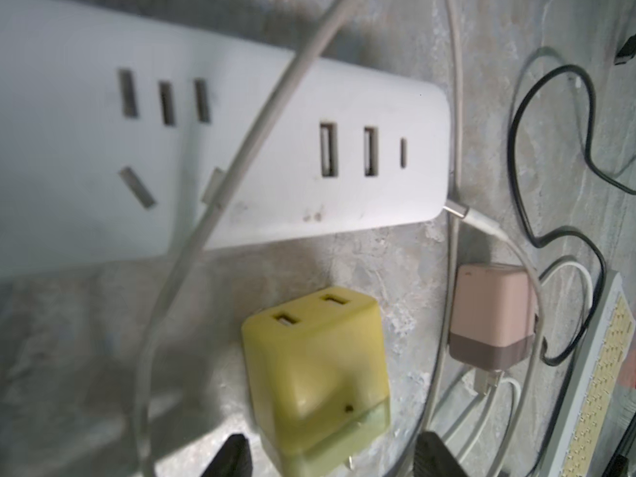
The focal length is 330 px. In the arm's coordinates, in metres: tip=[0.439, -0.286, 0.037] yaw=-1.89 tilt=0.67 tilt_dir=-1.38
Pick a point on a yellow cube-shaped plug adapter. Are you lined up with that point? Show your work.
Yellow cube-shaped plug adapter: at (313, 341)
Spot straight below the gripper: (327, 444)
Error right in the image ~ -0.004 m
Error up in the image ~ 0.030 m
Image right, in the arm's axes = (cos(yaw), sin(yaw)) = (cos(-1.89), sin(-1.89)) = (-0.314, -0.949)
Image up, in the arm's axes = (-sin(yaw), cos(yaw)) = (0.949, -0.314)
Move = error right * image right + error up * image up = -0.004 * (-0.314, -0.949) + 0.030 * (0.949, -0.314) = (0.030, -0.006) m
Goal = tip + move = (0.439, -0.286) + (0.030, -0.006) = (0.469, -0.292) m
Distance to move = sqrt(0.030**2 + (-0.006)**2) = 0.031 m
Lined up (within 0.02 m)? 0.031 >= 0.02, so no
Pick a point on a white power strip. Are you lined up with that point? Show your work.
White power strip: at (62, 120)
Spot straight below the gripper: (327, 444)
Error right in the image ~ -0.053 m
Error up in the image ~ 0.080 m
Image right, in the arm's axes = (cos(yaw), sin(yaw)) = (cos(-1.89), sin(-1.89)) = (-0.314, -0.949)
Image up, in the arm's axes = (-sin(yaw), cos(yaw)) = (0.949, -0.314)
Move = error right * image right + error up * image up = -0.053 * (-0.314, -0.949) + 0.080 * (0.949, -0.314) = (0.093, 0.025) m
Goal = tip + move = (0.439, -0.286) + (0.093, 0.025) = (0.532, -0.261) m
Distance to move = sqrt(0.093**2 + 0.025**2) = 0.096 m
Lined up (within 0.02 m)? 0.096 >= 0.02, so no
